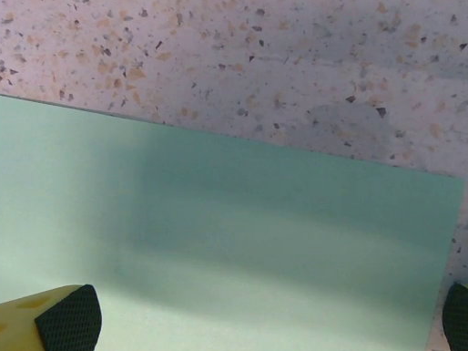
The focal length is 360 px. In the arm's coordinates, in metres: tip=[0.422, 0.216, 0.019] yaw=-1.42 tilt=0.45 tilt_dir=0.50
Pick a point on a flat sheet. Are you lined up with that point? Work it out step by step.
Flat sheet: pixel (228, 250)
Going straight down, the gripper lands at: (275, 290)
Error right in the picture ≈ -0.013 m
Error up in the picture ≈ 0.011 m
Picture right, in the arm's axes = (cos(yaw), sin(yaw)) = (cos(-1.42), sin(-1.42)) = (0.150, -0.989)
Picture up, in the arm's axes = (-sin(yaw), cos(yaw)) = (0.989, 0.150)
Move = error right × picture right + error up × picture up = -0.013 × (0.150, -0.989) + 0.011 × (0.989, 0.150) = (0.009, 0.015) m
Goal = tip + move = (0.422, 0.216) + (0.009, 0.015) = (0.431, 0.231) m
Length of the move = √(0.009² + 0.015²) = 0.017 m
Lined up (within 0.02 m)? 0.017 < 0.02, so yes
